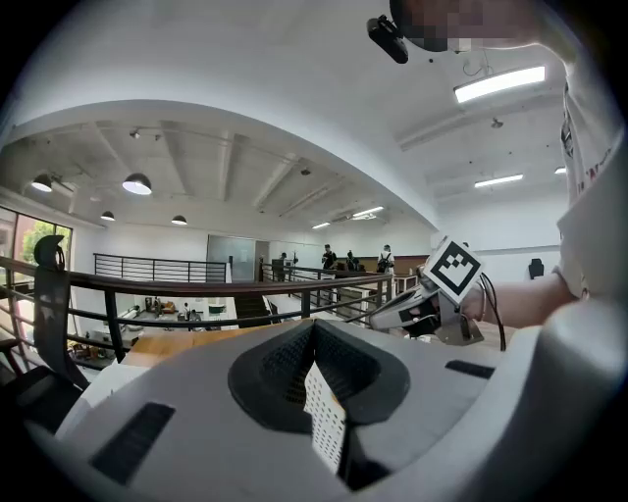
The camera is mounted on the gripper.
depth of pixel (198, 309): 4.73 m
pixel (279, 195) camera range: 4.97 m
distance camera to pixel (213, 171): 3.61 m
more distant: pixel (254, 185) or pixel (417, 196): pixel (254, 185)
distance pixel (340, 252) to pixel (417, 196): 3.64 m
camera depth of pixel (340, 252): 5.86 m
